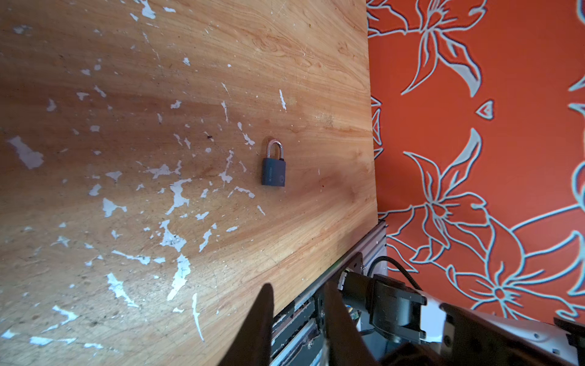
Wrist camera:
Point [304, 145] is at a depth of 14 in.
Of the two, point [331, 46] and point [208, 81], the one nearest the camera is point [208, 81].
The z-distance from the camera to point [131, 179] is 7 in.
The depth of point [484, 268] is 21 in.
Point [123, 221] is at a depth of 7 in.
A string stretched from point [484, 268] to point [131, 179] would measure 30 in.
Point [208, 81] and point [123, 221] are 6 in apart.
